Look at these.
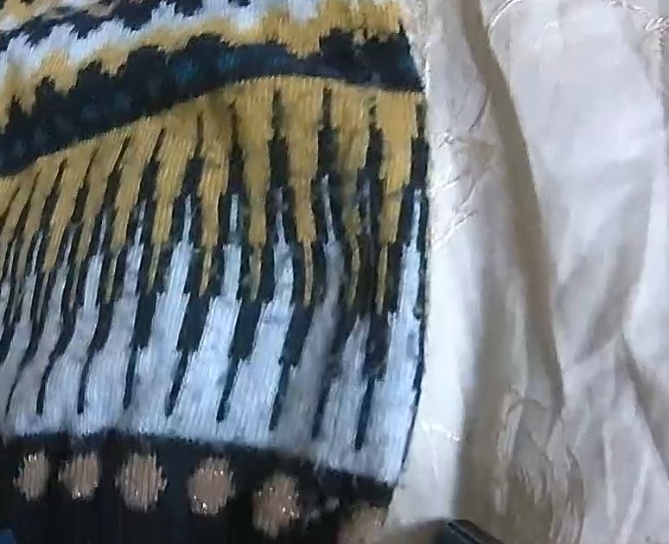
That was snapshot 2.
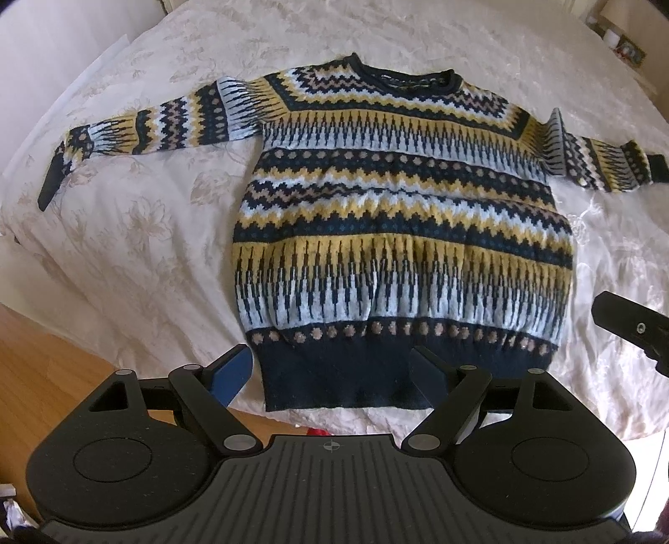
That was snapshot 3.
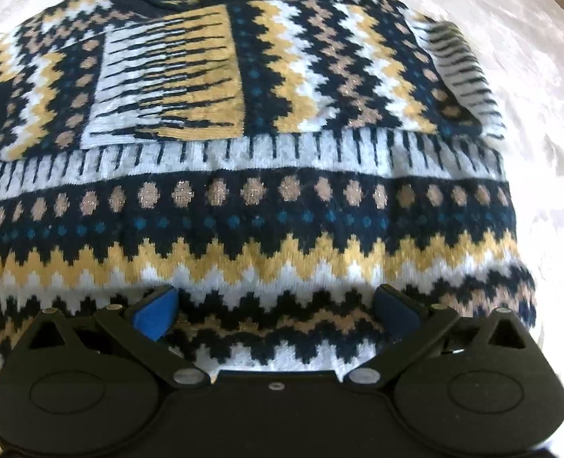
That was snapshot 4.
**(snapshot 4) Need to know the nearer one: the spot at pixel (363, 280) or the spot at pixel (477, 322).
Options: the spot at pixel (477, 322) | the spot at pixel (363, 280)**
the spot at pixel (477, 322)

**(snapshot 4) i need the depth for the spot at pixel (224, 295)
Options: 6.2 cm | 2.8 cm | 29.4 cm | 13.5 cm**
13.5 cm

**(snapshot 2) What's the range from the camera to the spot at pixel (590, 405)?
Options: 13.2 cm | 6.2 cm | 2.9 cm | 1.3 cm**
13.2 cm

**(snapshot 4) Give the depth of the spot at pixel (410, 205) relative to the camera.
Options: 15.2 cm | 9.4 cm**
15.2 cm

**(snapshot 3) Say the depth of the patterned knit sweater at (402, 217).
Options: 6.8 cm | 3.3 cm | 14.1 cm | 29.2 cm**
29.2 cm

